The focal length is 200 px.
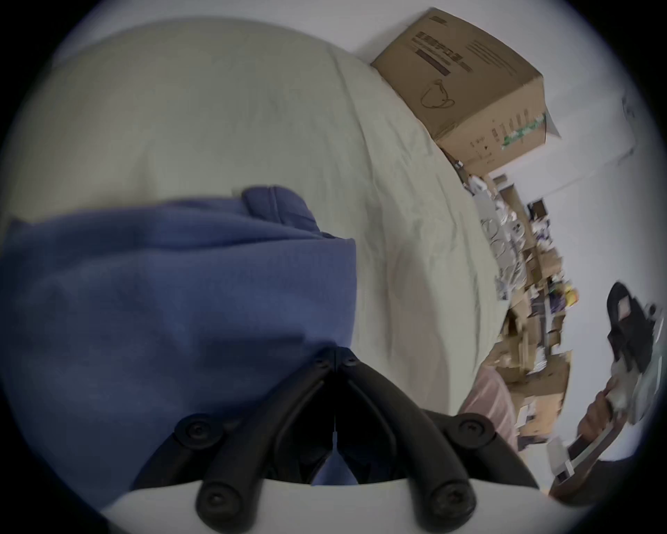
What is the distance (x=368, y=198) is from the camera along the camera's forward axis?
179 millimetres

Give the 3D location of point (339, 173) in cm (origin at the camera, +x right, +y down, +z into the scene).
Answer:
(0.5, -8.6, 16.7)

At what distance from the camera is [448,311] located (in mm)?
220

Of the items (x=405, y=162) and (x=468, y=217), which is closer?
(x=405, y=162)

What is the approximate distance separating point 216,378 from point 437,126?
76.5 centimetres

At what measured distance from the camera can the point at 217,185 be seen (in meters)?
0.104

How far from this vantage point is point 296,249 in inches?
4.43

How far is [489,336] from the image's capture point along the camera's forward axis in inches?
12.74

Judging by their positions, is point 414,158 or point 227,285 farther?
point 414,158

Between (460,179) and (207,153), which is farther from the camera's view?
(460,179)

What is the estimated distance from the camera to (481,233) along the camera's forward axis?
0.466 m

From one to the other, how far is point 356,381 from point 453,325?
0.213 meters

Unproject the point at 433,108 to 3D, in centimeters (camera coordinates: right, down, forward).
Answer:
(33.7, -53.8, 46.7)

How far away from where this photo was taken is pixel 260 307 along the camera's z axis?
0.097m

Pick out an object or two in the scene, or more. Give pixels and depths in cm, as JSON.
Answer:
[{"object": "shirt", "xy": [163, 306], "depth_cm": 6.9}]

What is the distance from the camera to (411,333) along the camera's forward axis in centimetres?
17.0

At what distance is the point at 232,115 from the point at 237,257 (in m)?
0.133

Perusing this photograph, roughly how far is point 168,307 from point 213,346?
29 millimetres
